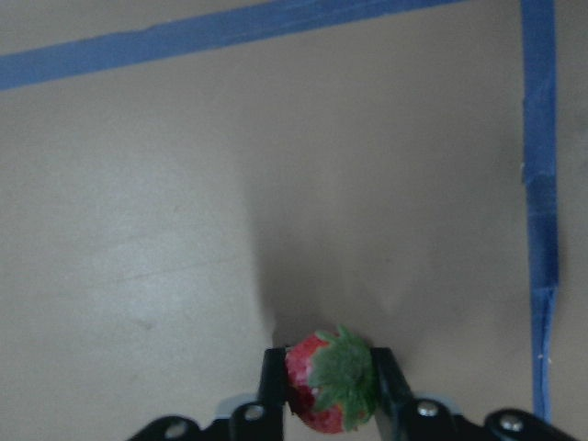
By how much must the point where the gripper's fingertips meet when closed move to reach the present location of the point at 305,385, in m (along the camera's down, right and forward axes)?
(-0.005, -0.009, -0.024)

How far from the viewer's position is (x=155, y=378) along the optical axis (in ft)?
0.528

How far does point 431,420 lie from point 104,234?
118 millimetres

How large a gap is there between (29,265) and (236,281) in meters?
0.073

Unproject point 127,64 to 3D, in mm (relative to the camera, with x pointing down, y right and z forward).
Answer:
(-50, -53, 134)

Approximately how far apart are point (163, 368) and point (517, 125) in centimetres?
15.1

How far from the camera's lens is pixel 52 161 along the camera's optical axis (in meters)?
0.142

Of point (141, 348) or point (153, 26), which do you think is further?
point (141, 348)

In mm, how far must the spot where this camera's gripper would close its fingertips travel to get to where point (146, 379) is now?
69

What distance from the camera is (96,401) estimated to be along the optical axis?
0.537 ft

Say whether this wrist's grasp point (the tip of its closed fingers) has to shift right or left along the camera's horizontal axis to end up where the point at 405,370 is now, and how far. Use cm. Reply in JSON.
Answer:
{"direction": "right", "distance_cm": 2.9}

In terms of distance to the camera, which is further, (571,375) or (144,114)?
(571,375)

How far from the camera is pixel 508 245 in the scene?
14.7 centimetres

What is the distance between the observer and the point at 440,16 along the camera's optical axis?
0.130 meters

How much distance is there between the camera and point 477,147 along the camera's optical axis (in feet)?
0.457

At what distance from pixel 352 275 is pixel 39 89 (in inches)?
4.72

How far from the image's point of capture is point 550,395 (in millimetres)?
161

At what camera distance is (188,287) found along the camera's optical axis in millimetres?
152

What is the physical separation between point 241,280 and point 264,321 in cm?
1.7

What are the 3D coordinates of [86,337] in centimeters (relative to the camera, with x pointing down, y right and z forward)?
(4.3, -7.7, 15.7)

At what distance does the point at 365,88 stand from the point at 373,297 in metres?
0.071

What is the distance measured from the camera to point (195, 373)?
0.526ft

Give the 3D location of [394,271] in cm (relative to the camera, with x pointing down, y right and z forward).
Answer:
(1.7, 3.5, 15.0)
